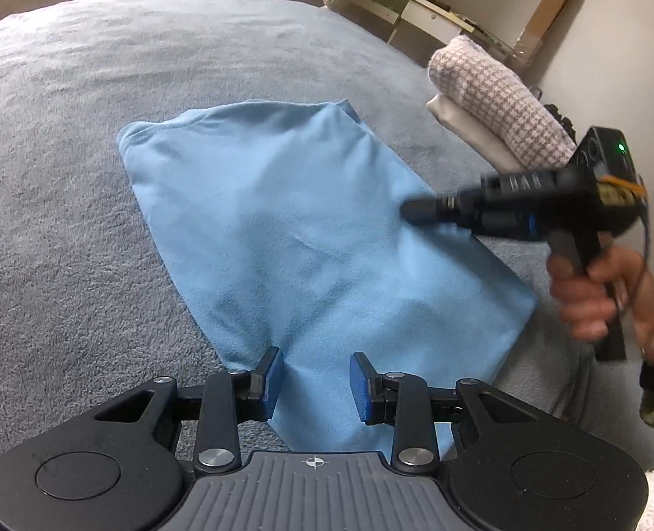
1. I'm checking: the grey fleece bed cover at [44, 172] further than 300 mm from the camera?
No.
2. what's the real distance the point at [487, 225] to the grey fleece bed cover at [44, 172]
330 mm.
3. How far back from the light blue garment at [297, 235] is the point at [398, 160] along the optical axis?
108 mm.
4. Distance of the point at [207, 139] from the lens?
233 mm.
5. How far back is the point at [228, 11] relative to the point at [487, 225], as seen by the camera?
272 mm.
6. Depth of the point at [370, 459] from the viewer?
65 mm.
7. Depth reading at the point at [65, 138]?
196 mm.
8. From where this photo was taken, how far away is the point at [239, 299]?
179 mm.
